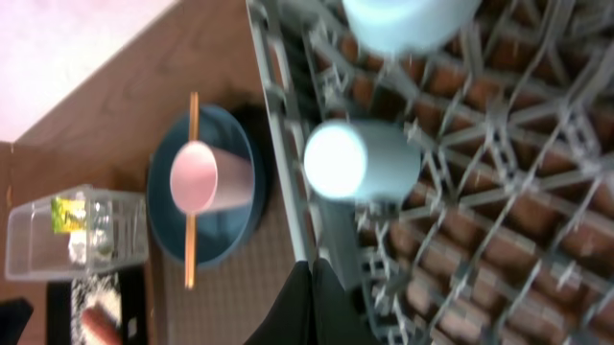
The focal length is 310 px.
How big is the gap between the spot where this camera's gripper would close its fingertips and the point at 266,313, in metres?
0.313

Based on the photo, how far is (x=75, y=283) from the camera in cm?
62.9

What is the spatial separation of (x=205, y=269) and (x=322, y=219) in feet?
0.779

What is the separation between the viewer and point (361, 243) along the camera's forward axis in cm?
31.5

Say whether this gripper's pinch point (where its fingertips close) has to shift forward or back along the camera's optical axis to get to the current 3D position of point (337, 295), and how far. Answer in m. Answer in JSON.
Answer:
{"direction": "back", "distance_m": 0.026}

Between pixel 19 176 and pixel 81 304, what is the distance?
48.3 cm

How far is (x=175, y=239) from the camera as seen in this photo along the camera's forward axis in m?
0.424

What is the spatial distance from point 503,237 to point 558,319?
0.217ft

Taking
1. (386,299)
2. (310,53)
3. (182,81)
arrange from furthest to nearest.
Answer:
(182,81)
(310,53)
(386,299)

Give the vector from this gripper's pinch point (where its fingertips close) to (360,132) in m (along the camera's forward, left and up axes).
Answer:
(0.128, -0.040, 0.062)

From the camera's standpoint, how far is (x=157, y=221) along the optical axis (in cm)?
43.4

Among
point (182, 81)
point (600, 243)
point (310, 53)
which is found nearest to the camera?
point (600, 243)

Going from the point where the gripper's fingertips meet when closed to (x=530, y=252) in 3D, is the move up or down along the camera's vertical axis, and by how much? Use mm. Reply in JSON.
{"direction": "down", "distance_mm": 28}

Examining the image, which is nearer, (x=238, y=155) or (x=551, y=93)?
(x=551, y=93)

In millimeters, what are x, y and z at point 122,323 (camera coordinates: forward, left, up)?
(465, 274, -231)

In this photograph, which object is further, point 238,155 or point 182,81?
point 182,81

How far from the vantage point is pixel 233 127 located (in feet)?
1.324

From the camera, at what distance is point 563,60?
23.2 cm

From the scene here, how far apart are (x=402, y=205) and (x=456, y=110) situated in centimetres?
9.7

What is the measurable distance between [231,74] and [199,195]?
200mm

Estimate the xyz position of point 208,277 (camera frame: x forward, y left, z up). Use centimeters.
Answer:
(42.8, 13.1, -14.7)

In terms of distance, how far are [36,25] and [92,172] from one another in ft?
0.908

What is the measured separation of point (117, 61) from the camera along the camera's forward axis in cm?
62.3

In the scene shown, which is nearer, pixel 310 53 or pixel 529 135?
pixel 529 135

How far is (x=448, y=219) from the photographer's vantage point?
0.906 feet

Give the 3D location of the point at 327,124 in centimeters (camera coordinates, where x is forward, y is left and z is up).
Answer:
(23.5, -1.8, 3.5)

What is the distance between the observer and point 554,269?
9.03 inches
